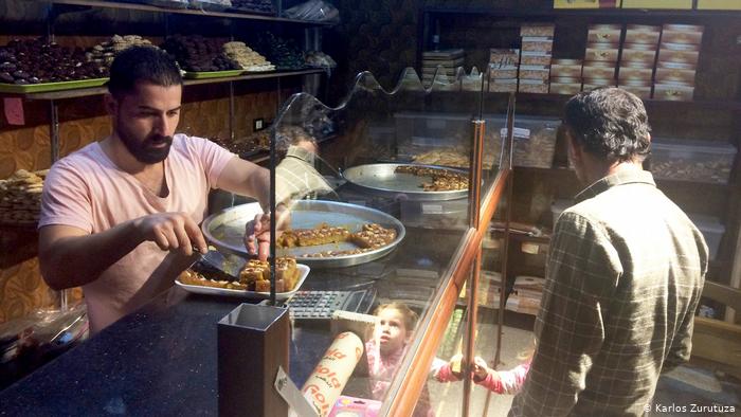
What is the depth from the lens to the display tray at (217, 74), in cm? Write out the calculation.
Edge pixels: (183, 75), (242, 73)
Real size across the line of sight ≈ 28.3 cm
Size in pixels = √((242 - 183)² + (75 - 73)²) = 59 px
Focal length ≈ 630 px
Distance = focal length × real size / size in pixels = 630 × 28.3 / 59 = 302.2 cm
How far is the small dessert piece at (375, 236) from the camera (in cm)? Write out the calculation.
Edge pixels: (349, 237), (396, 237)
Real size across the line of sight ≈ 9.6 cm
Size in pixels = 396 - 349 = 47 px
Distance = focal length × real size / size in pixels = 630 × 9.6 / 47 = 128.7 cm
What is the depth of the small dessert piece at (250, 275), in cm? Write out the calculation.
Edge pixels: (239, 275), (264, 275)
Real size across the line of sight ≈ 4.6 cm
Size in pixels = 264 - 239 = 25 px
Distance = focal length × real size / size in pixels = 630 × 4.6 / 25 = 115.9 cm
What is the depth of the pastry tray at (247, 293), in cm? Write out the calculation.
Edge pixels: (174, 283), (310, 267)
Real size across the line of sight ≈ 25.8 cm
Size in pixels = √((310 - 174)² + (283 - 267)²) = 137 px
Distance = focal length × real size / size in pixels = 630 × 25.8 / 137 = 118.6 cm
